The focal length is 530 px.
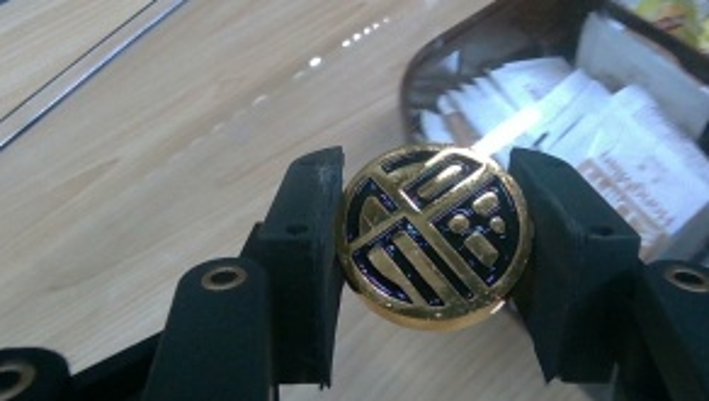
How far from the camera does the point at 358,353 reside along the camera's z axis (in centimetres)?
22.3

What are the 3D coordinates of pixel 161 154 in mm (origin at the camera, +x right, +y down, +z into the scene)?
(-106, -26, 293)

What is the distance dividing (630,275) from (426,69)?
6.62 inches

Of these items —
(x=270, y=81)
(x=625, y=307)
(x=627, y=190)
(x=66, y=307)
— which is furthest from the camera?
(x=270, y=81)

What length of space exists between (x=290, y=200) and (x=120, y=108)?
26.9 cm

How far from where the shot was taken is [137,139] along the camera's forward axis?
0.301m

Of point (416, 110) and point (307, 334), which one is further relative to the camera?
point (416, 110)

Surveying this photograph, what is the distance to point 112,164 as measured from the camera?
11.58 inches

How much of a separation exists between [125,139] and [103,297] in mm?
95

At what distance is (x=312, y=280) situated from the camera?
7.6cm

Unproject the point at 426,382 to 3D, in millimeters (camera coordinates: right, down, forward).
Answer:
(29, 73, 214)

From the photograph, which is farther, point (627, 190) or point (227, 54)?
point (227, 54)

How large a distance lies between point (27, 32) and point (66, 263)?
19.7 centimetres

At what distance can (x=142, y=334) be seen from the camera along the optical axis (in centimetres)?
24.1

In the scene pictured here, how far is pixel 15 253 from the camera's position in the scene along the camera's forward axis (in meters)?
0.272

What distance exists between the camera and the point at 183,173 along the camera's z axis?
11.16 inches

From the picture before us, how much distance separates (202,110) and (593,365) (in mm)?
270

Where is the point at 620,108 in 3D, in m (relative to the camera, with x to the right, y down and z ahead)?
(0.115, -0.040, 0.221)

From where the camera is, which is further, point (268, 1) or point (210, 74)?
point (268, 1)

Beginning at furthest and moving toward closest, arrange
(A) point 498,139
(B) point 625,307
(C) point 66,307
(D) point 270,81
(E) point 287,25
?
(E) point 287,25 > (D) point 270,81 > (C) point 66,307 > (A) point 498,139 > (B) point 625,307

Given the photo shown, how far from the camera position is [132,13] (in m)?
0.362

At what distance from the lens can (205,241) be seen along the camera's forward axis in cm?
26.1

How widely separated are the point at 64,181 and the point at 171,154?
0.059 meters
